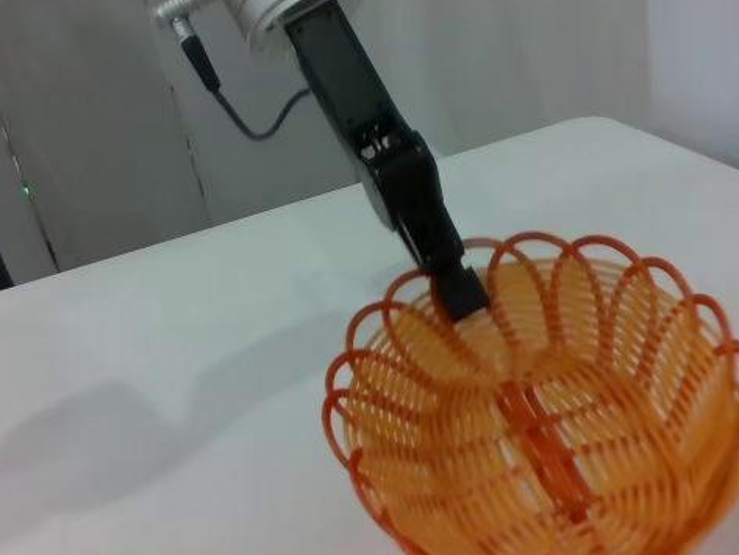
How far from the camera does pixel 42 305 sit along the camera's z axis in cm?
71.4

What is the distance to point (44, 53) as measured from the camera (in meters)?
1.575

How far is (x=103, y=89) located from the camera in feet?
5.374

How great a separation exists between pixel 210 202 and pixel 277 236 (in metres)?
1.071

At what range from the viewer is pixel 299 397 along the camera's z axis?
21.89 inches

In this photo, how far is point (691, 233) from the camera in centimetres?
66.5

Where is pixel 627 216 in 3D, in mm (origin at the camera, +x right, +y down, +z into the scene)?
(189, -45, 702)

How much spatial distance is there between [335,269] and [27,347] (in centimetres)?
22.4

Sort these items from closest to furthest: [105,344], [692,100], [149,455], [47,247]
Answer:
[149,455] → [105,344] → [692,100] → [47,247]

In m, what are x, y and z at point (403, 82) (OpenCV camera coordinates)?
(0.052, -0.299, 1.447)

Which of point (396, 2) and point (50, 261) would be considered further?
point (50, 261)

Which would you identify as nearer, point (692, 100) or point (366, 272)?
point (366, 272)

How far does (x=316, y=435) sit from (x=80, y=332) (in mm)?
233

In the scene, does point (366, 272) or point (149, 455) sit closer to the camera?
point (149, 455)

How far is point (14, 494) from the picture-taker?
0.513m

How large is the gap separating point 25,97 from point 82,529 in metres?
1.275

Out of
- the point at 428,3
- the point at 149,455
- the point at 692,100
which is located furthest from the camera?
the point at 428,3

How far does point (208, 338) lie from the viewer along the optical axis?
0.633m

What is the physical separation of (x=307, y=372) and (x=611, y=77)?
0.496 meters

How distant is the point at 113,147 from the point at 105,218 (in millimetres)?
138

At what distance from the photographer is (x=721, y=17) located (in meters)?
0.736

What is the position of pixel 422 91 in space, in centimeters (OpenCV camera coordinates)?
(7.8, -27.3, 139.0)

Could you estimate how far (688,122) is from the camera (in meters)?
0.819
